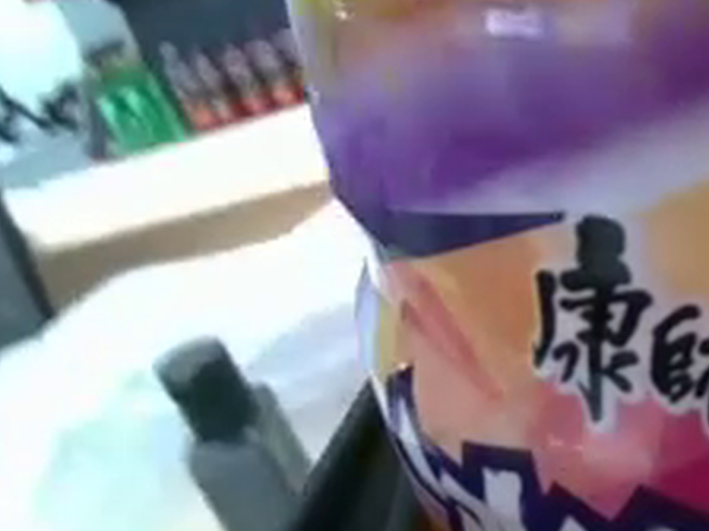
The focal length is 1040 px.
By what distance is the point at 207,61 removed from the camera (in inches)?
87.32

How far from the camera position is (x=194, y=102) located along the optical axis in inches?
89.63

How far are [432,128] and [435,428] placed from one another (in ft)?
0.08

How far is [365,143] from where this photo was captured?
0.07 metres

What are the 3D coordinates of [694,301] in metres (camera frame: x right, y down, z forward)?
(0.021, 0.002, 0.062)

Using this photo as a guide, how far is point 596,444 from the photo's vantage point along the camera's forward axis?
69 mm

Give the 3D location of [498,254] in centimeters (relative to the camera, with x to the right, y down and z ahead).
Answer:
(0.9, -0.1, 6.6)

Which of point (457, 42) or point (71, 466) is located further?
point (71, 466)

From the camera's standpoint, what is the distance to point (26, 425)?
1.664 ft

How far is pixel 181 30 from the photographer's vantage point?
7.914ft

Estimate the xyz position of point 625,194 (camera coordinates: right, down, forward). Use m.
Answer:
(0.016, -0.004, 0.060)

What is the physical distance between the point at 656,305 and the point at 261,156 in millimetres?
574

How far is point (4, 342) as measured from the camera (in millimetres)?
718

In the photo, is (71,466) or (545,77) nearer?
(545,77)

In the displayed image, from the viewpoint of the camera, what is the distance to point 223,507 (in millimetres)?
466

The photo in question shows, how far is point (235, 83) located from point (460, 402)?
2.19 meters

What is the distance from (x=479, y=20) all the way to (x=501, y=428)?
0.03m

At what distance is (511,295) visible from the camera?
0.07 m

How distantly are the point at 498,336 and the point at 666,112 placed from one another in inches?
0.78
